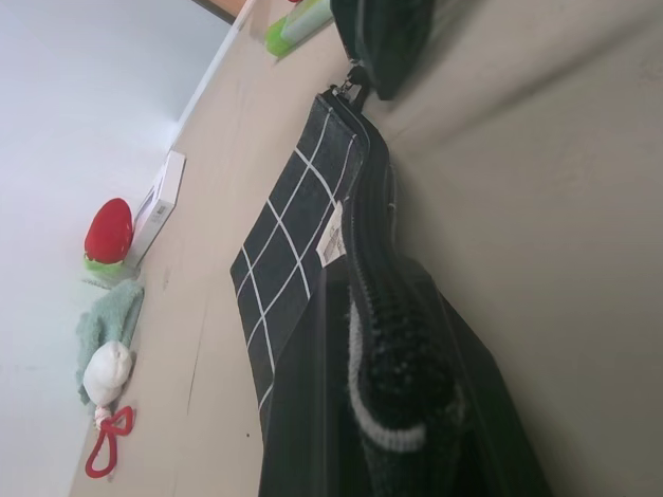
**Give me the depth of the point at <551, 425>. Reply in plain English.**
It's 8 cm away.

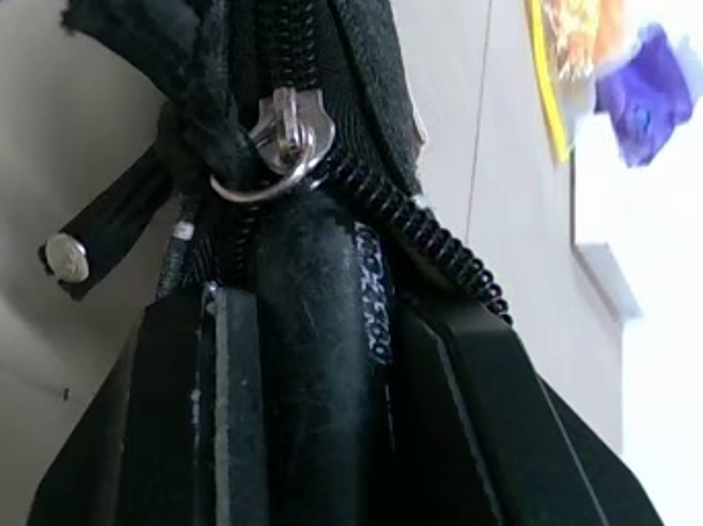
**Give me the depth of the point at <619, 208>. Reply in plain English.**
It's 59 cm away.

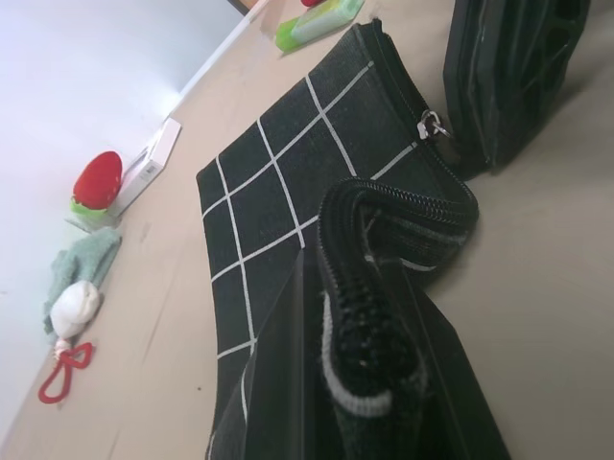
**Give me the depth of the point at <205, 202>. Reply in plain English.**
It's 20 cm away.

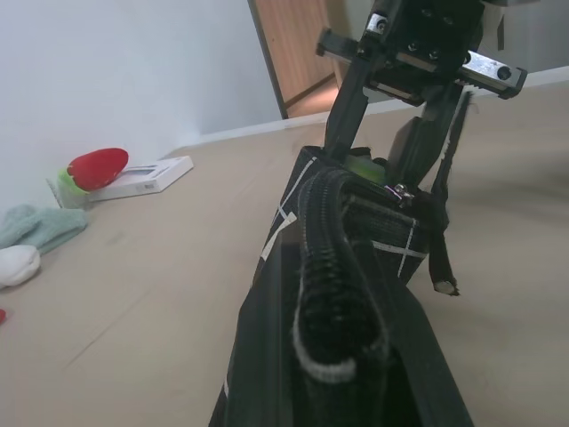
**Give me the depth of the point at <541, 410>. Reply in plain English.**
It's 13 cm away.

